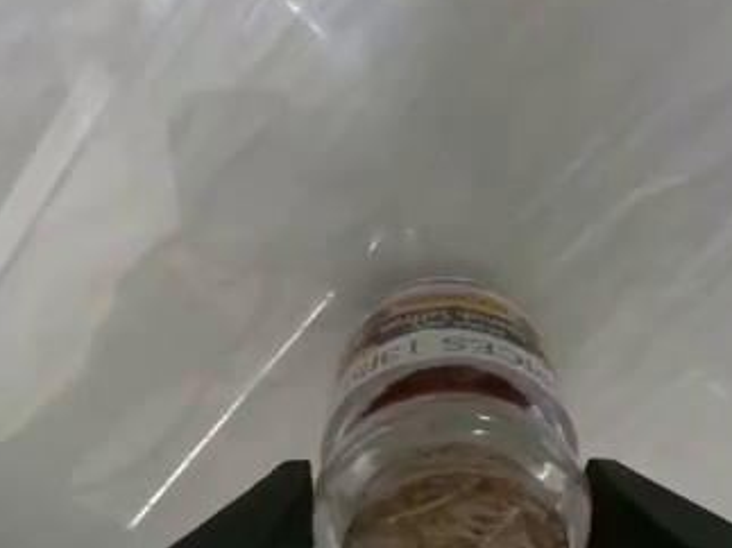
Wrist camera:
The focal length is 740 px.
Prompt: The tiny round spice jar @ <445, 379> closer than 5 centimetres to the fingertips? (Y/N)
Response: Y

